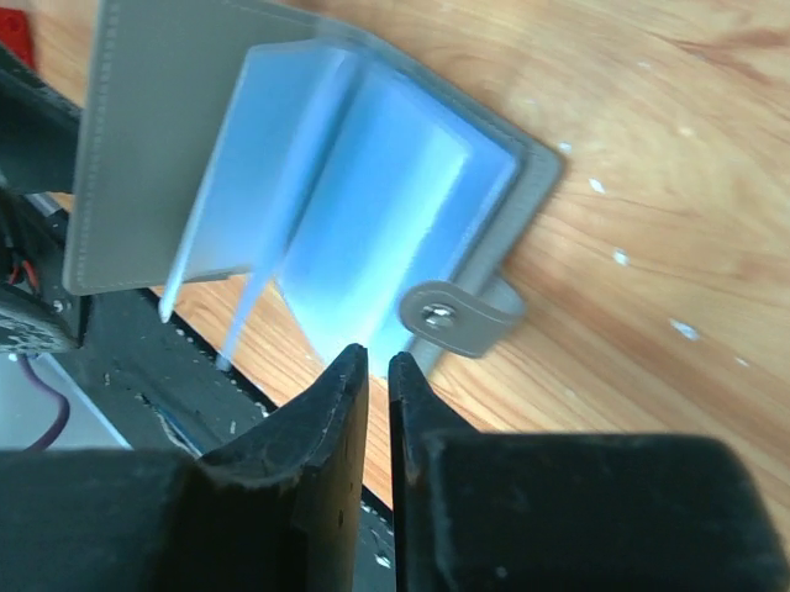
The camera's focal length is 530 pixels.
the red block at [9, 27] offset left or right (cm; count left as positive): 21.2
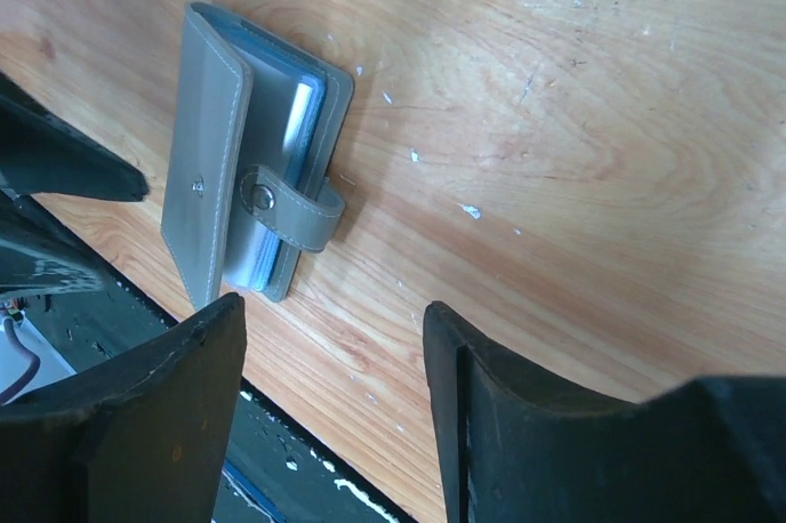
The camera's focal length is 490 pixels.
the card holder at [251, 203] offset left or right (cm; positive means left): 3.0
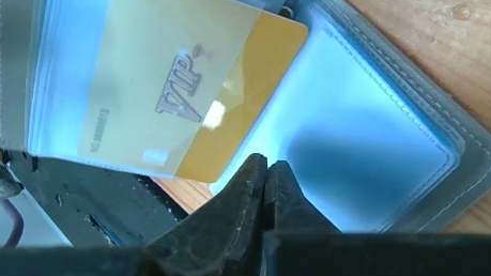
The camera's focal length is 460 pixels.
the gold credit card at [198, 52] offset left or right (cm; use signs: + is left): 1.9
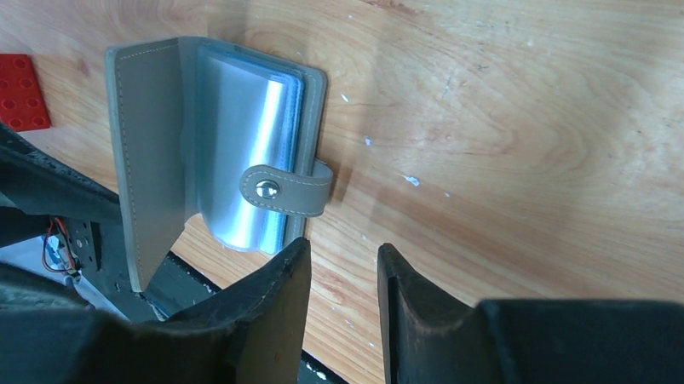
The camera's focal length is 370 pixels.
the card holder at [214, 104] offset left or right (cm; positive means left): 6.4
